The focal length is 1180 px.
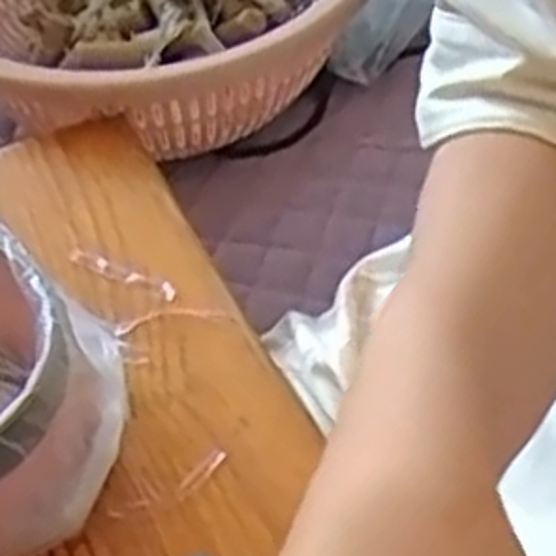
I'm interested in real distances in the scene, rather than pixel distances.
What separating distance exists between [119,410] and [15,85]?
0.734 ft

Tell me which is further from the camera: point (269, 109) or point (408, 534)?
point (269, 109)

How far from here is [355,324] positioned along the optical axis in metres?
0.527

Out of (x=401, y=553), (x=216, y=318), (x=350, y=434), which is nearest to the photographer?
(x=401, y=553)

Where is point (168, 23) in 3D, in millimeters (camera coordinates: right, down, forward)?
(-66, -152, 725)

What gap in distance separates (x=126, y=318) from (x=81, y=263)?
42 millimetres

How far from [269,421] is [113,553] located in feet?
0.283

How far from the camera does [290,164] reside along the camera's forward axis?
0.732 meters

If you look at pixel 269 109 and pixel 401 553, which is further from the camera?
pixel 269 109

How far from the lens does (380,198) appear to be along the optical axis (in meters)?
0.687

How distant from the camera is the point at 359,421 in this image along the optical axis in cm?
26.1

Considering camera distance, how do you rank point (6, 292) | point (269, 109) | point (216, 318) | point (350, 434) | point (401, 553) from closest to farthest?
1. point (401, 553)
2. point (350, 434)
3. point (6, 292)
4. point (216, 318)
5. point (269, 109)

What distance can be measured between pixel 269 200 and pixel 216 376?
212 millimetres

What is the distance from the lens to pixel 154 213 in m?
0.569

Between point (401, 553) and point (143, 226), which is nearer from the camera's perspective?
point (401, 553)

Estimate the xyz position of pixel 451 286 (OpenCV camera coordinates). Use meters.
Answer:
(0.044, 0.002, 0.299)

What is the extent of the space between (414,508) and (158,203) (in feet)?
1.168

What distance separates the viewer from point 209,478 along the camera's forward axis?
18.86 inches

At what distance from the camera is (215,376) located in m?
0.514

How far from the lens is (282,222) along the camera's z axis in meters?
0.690

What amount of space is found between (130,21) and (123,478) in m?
0.362

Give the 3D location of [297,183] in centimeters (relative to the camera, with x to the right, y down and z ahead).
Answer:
(1.2, -5.6, 71.3)

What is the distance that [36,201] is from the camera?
58.1 cm
